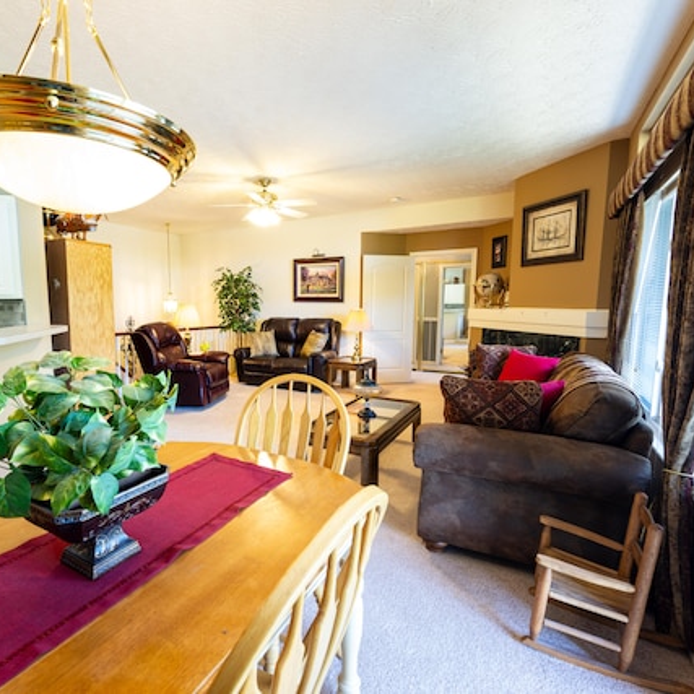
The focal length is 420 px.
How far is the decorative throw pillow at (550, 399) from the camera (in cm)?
218.2
